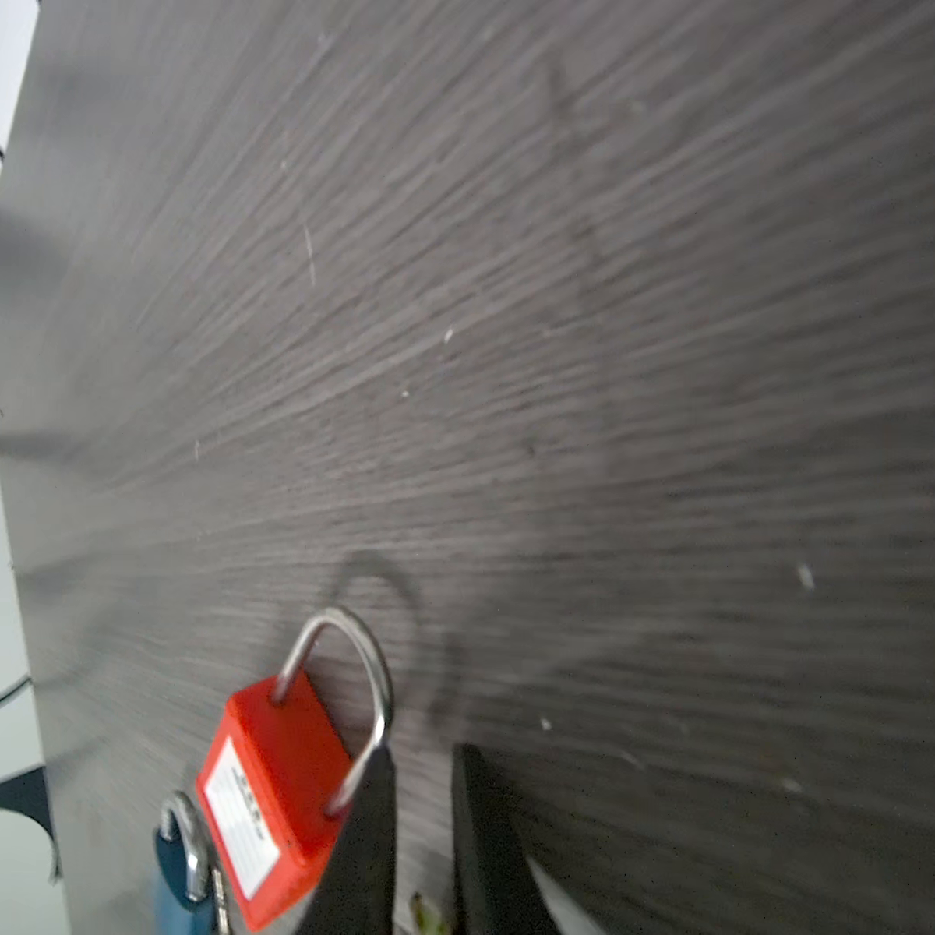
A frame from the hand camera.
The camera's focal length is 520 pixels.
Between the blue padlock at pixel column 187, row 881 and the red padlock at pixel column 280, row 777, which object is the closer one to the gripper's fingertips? The red padlock
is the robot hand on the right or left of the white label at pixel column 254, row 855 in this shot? Right
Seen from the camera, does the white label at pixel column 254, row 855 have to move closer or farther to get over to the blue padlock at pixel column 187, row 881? Farther
